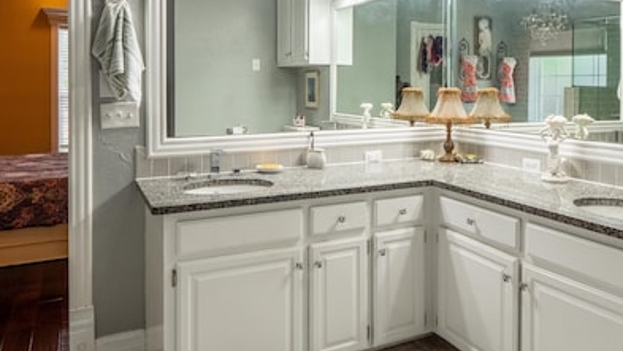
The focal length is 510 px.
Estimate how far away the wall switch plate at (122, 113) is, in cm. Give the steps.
Endpoints: (99, 115), (140, 115)
Actual size ≈ 19.1 cm
Apparent size = 140 − 99 = 41 px
Distance = focal length × actual size / apparent size = 510 × 19.1 / 41 = 237.6 cm
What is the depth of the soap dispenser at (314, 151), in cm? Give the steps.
Endpoints: (314, 131), (314, 169)
Actual size ≈ 20.7 cm
Apparent size = 169 − 131 = 38 px
Distance = focal length × actual size / apparent size = 510 × 20.7 / 38 = 277.8 cm
